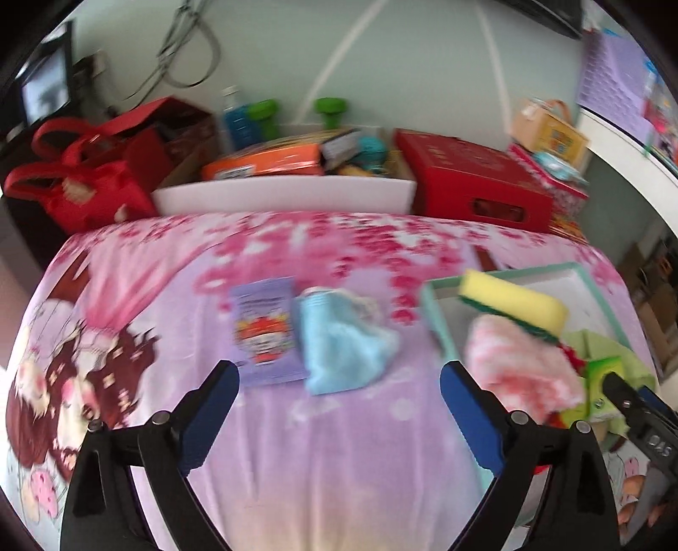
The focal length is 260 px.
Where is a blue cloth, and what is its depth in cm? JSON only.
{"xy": [343, 343], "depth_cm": 19.5}
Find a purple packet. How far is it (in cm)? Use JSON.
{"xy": [267, 335], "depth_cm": 19.8}
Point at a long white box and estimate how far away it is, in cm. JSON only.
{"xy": [284, 195], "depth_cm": 34.4}
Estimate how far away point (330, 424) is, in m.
0.174
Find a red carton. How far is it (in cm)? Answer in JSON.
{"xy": [475, 187], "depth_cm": 38.8}
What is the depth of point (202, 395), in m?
0.079
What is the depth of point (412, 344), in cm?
21.9
